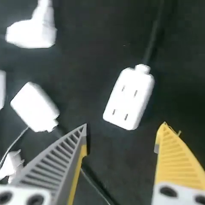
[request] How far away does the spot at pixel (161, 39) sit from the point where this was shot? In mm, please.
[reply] 183
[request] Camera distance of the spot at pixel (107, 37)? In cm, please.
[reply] 20.8
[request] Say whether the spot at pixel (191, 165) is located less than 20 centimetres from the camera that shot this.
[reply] yep
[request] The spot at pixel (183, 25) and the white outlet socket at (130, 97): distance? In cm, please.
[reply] 8.8
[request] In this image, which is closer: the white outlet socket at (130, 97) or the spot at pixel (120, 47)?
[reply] white outlet socket at (130, 97)
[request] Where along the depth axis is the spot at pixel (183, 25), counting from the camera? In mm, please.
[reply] 177
